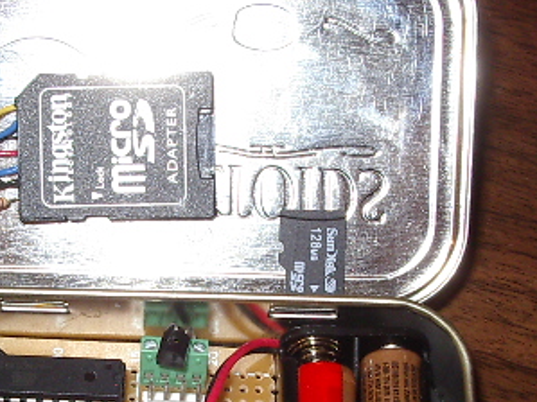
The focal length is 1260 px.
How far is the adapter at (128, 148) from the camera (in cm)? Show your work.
Endpoints: (17, 147), (214, 147)
Real span ≈ 3.2 cm
Span in the image = 214 − 17 = 197 px
Distance = focal length × real span / span in the image = 1260 × 3.2 / 197 = 20.5 cm
